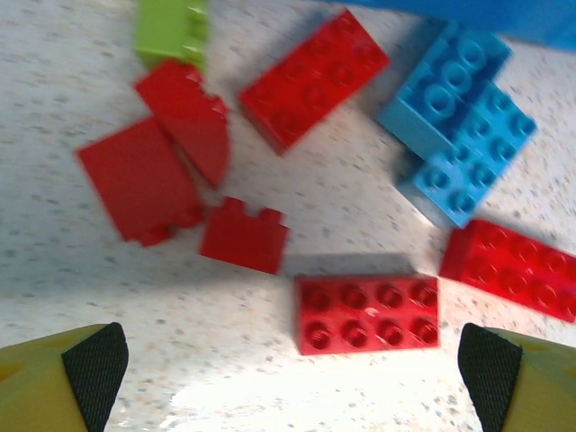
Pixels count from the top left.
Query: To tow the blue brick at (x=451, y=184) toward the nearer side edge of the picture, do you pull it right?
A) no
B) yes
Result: B)
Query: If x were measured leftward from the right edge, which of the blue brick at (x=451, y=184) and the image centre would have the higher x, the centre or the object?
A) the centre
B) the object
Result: A)
